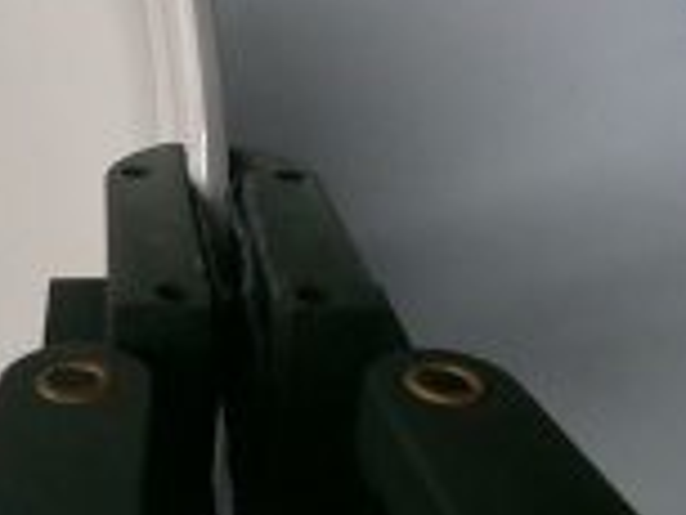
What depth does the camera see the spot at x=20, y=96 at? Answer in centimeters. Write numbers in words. Nineteen centimetres
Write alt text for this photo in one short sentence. Two dark gripper jaws close around the thin, pale edge of an object against a grey background.
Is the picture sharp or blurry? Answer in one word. Blurry
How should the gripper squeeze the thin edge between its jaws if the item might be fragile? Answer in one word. Gently
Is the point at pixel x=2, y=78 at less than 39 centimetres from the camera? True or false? True
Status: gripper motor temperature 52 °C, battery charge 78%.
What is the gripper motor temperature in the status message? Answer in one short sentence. The gripper motor temperature is 52 °C.
